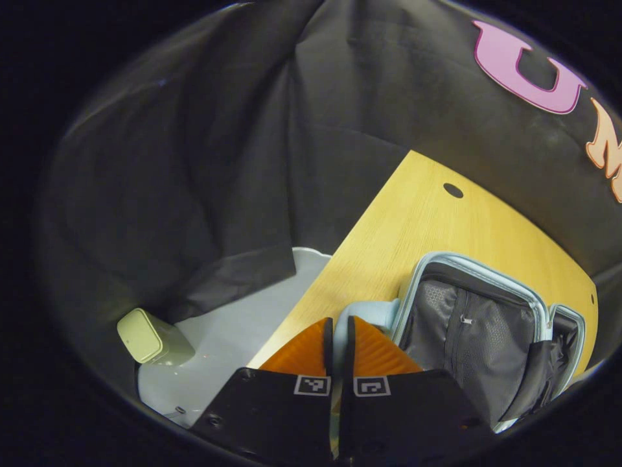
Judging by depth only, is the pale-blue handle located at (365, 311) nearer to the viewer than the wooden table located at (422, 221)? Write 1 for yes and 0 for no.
1
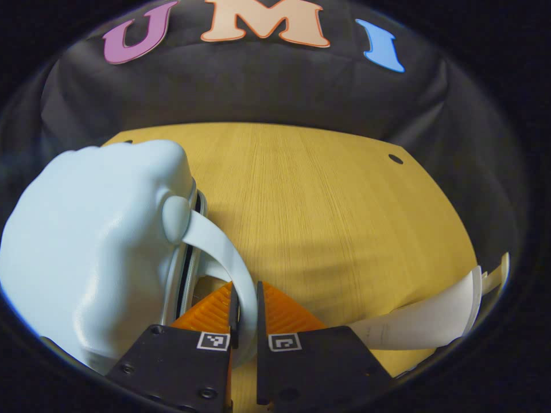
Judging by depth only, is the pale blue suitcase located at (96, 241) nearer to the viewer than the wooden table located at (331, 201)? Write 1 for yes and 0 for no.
1
